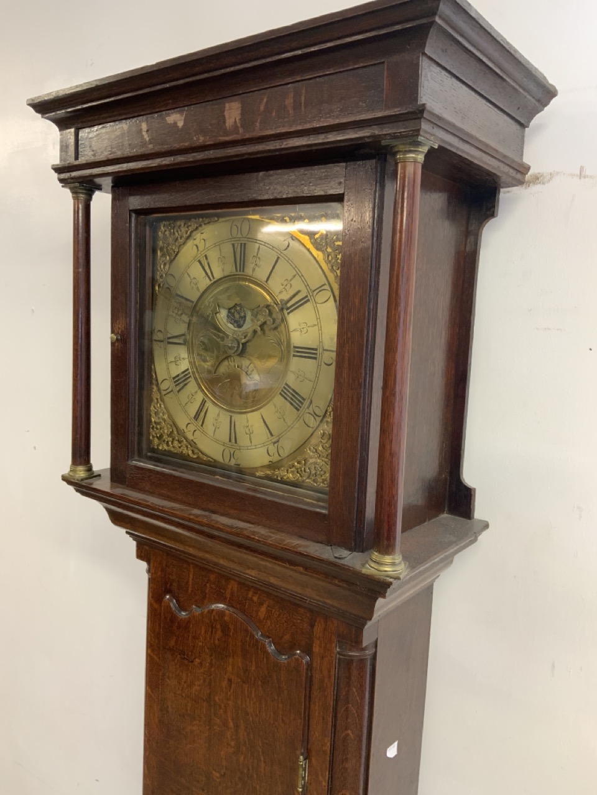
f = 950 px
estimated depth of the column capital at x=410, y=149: 87.5 centimetres.
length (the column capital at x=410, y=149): 4.9 centimetres.
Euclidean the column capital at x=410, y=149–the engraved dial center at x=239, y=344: 30.3 centimetres.
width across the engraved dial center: 15.4 centimetres.
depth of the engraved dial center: 105.9 centimetres.
